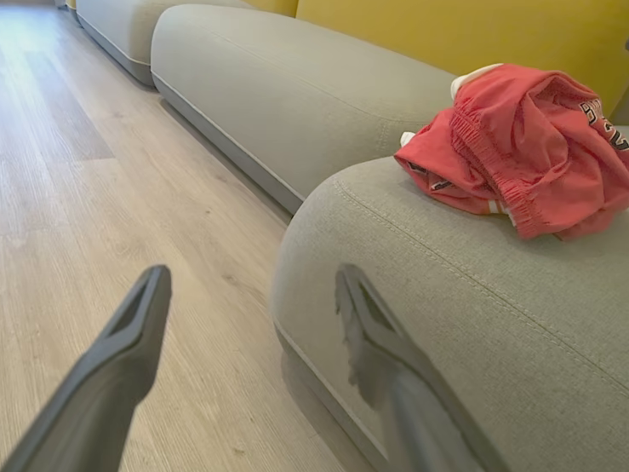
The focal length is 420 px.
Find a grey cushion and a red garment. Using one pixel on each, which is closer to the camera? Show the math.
Grey cushion: pixel (616, 341), depth ≈ 30.0 cm
Red garment: pixel (522, 153), depth ≈ 37.5 cm
Depths: 30.0 < 37.5
Closer to the camera: grey cushion
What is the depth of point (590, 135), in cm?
35.4
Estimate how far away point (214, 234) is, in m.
0.94
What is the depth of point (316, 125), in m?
0.84
